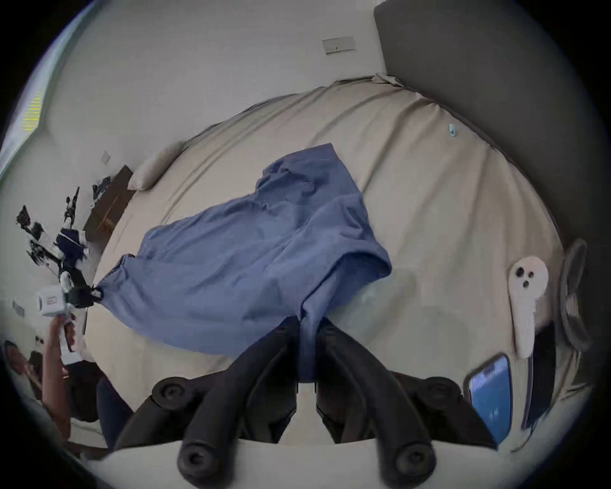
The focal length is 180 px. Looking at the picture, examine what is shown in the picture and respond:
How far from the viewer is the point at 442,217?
0.741ft

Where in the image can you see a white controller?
(525, 297)

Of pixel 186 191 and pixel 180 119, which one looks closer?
pixel 186 191

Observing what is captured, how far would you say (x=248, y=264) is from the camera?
26.0 cm

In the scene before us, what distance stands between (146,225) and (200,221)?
412 mm

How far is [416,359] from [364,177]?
29.9 cm

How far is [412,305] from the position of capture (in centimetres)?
18.9

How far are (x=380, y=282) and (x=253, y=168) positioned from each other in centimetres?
40.6

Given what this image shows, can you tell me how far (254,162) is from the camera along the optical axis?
17.86 inches

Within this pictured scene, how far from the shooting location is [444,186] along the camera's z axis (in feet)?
0.817

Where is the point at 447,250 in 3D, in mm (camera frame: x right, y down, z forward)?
(198, 7, 203)

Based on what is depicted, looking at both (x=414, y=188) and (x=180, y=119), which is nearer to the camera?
(x=414, y=188)

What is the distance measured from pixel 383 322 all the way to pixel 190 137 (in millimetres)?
1568

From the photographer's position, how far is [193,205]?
1.463 ft

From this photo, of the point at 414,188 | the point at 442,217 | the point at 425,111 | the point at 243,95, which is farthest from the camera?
the point at 243,95

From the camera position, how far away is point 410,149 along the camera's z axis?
1.035 feet

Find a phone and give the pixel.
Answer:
[490, 397]

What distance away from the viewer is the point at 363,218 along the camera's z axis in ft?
0.823

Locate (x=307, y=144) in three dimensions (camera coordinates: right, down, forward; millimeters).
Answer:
(6, -259, 422)
